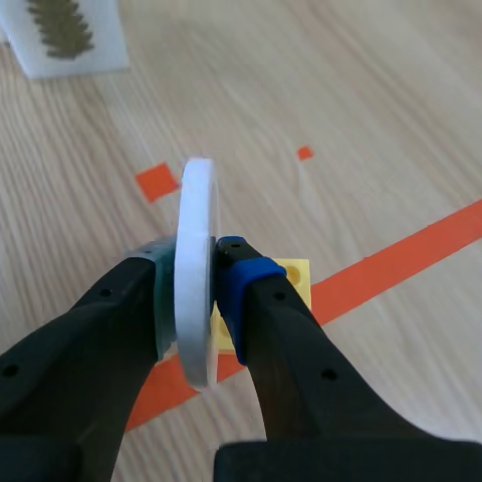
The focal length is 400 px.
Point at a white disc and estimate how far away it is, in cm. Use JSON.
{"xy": [198, 205], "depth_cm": 9.9}
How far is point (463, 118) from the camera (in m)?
0.268
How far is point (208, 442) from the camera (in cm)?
16.7
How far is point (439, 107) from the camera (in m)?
0.270
